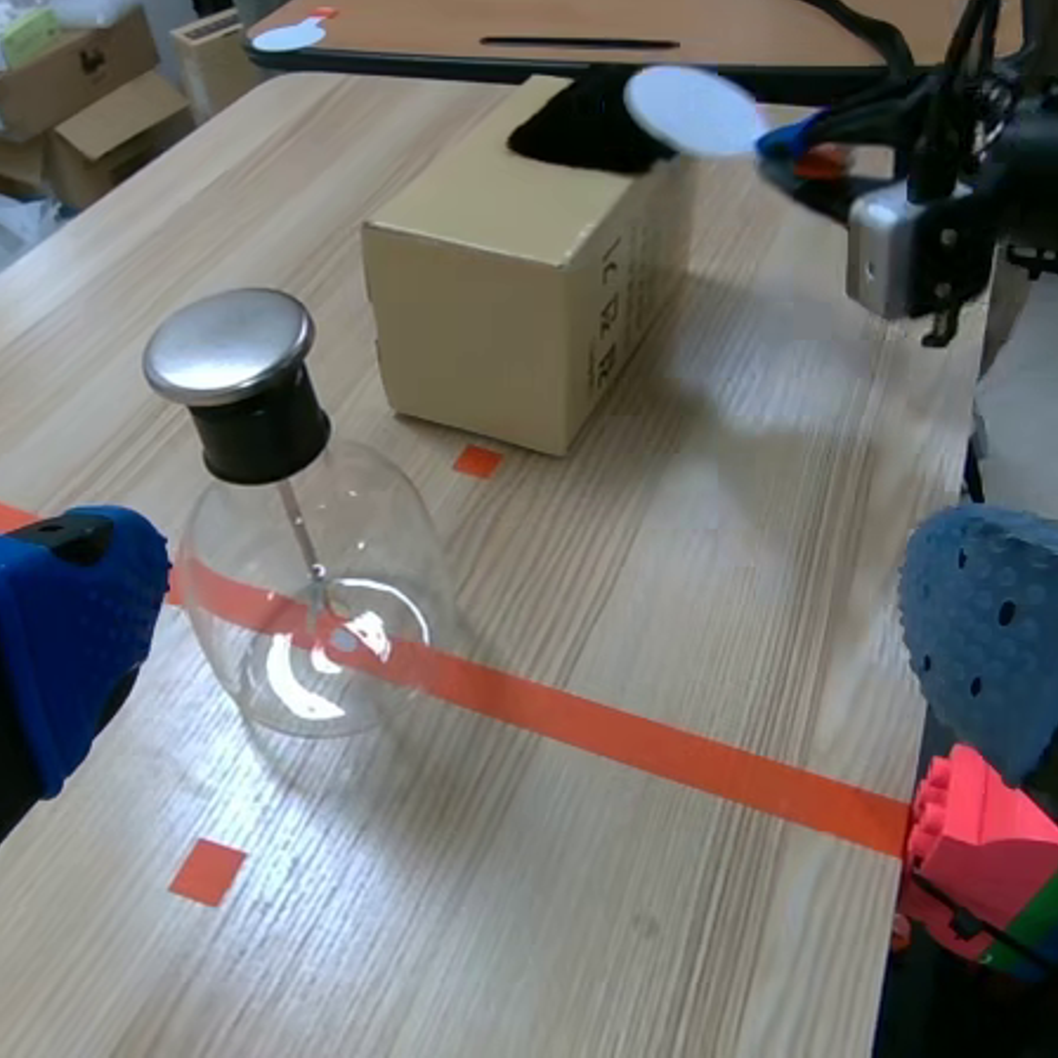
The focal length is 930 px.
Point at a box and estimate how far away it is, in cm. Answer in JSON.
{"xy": [518, 277], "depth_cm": 37.6}
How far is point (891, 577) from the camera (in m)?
0.365
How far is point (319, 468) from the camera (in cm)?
29.0
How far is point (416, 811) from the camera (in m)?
0.319
